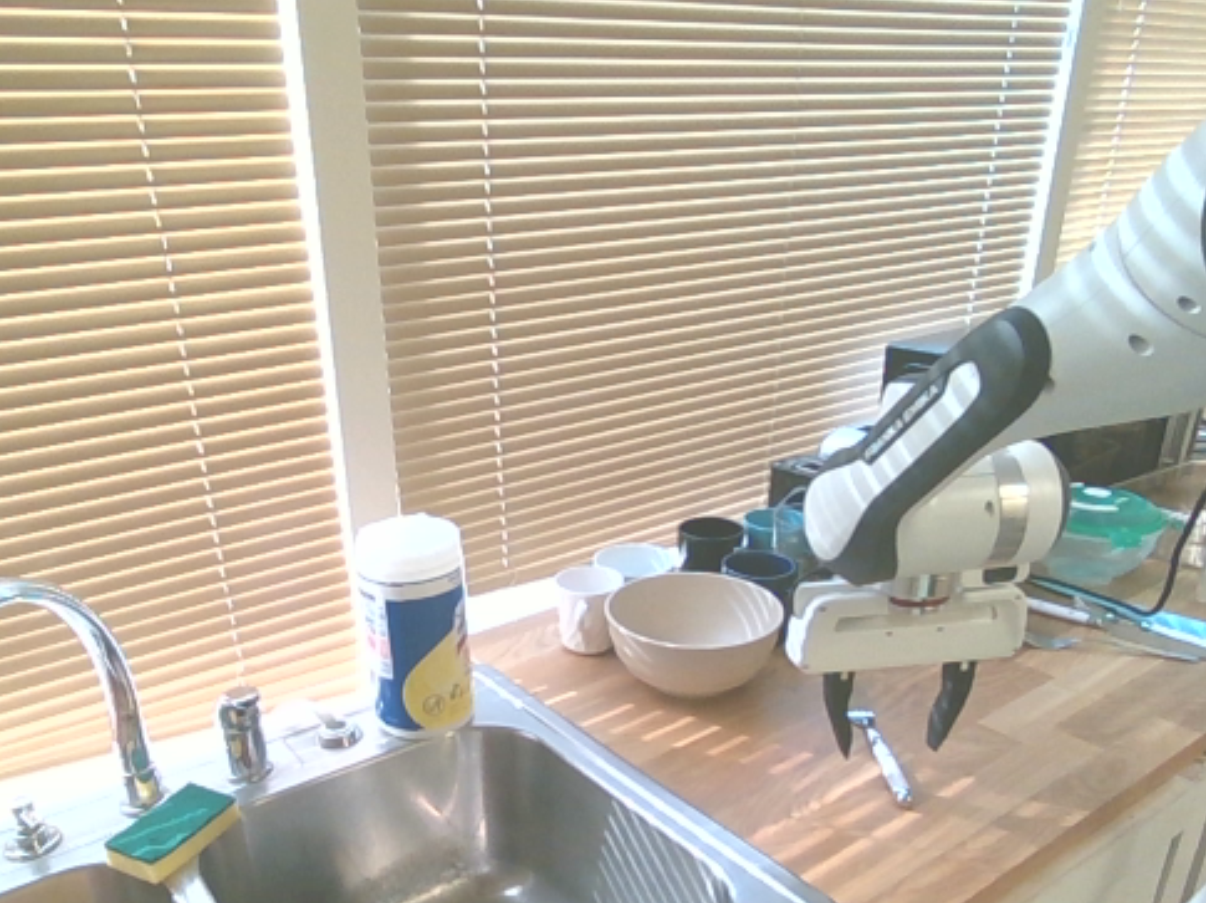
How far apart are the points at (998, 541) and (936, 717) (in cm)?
27.2
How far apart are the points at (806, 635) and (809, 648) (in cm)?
1.3
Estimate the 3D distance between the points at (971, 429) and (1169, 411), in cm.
9.3
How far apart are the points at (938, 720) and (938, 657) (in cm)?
7.5
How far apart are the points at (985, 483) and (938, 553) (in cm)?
5.6
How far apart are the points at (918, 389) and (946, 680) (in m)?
0.372
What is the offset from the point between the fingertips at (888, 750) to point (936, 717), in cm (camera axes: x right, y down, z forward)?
3.8, -3.2, -1.3
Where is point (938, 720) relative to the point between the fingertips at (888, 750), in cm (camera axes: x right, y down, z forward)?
3.8, -3.0, -1.7
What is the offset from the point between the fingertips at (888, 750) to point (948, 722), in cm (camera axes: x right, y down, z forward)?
4.4, -2.9, -2.3
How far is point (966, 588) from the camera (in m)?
0.797
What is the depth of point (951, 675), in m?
0.862
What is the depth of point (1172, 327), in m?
0.466
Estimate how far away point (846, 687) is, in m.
0.864
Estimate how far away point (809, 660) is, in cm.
84.4
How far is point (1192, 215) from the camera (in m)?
0.435
